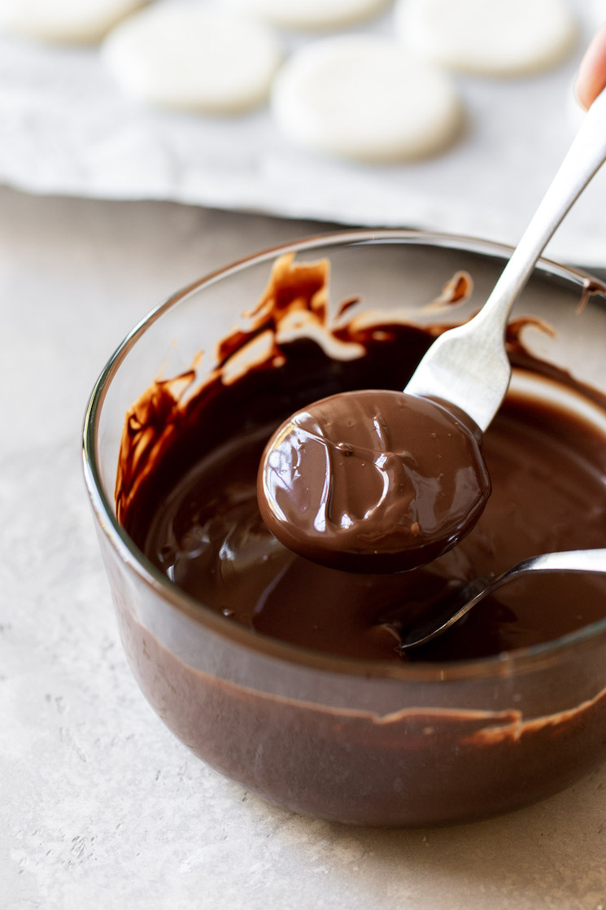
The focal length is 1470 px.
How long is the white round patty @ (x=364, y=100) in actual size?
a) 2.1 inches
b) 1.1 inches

a) 2.1 inches

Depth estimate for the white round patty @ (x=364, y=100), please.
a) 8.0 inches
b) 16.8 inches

b) 16.8 inches

